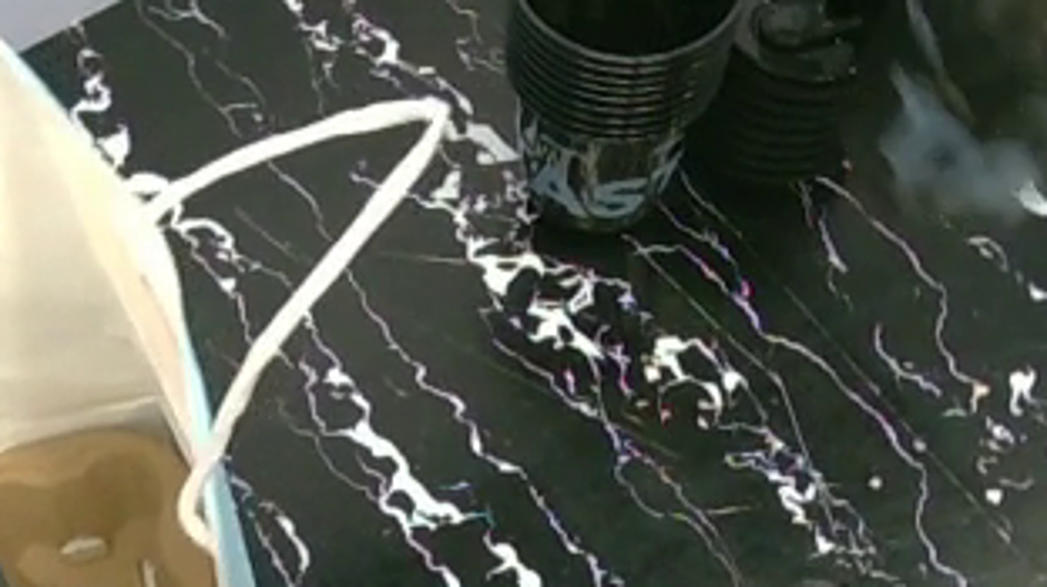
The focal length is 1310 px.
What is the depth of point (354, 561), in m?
0.542
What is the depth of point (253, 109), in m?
0.636
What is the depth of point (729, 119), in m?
0.565
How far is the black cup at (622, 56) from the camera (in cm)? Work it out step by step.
True size ≈ 8.0 cm
Edge pixels: (508, 44), (721, 68)
Apparent size = √((721 - 508)² + (68 - 44)²) = 214 px
Depth = focal length · true size / apparent size = 1310 · 8.0 / 214 = 49.0 cm
